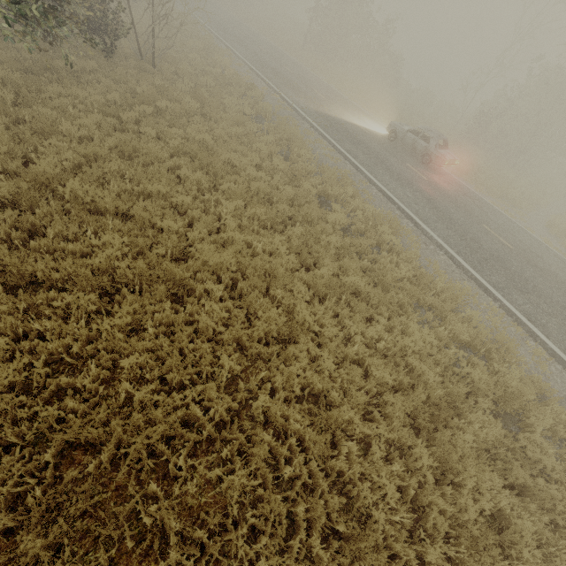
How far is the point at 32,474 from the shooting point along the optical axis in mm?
3439

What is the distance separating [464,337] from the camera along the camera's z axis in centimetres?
679

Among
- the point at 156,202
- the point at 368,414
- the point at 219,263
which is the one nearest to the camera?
the point at 368,414

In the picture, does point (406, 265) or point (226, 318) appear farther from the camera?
point (406, 265)

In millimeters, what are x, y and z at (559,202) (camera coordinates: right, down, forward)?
(20874, -6112, 21375)

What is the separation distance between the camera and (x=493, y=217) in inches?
520

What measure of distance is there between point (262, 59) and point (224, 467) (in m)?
26.5

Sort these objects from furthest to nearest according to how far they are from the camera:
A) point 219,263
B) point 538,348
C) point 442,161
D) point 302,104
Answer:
1. point 302,104
2. point 442,161
3. point 538,348
4. point 219,263

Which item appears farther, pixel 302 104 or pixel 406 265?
pixel 302 104

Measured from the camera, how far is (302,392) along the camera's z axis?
5.17 meters

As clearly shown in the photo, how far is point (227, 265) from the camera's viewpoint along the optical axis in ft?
20.0

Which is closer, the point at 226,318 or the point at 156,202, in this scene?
the point at 226,318

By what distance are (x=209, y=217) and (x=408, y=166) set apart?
11.9 metres

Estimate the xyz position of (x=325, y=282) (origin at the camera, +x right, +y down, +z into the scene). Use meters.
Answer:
(1.00, -0.01, 6.63)

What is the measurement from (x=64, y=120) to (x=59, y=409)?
8.37 meters

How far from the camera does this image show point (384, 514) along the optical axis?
154 inches

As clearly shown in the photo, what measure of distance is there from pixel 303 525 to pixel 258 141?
12.0 meters

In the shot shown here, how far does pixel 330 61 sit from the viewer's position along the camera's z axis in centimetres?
3148

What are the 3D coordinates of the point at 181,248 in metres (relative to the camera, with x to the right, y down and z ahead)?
(-2.21, -0.74, 6.19)
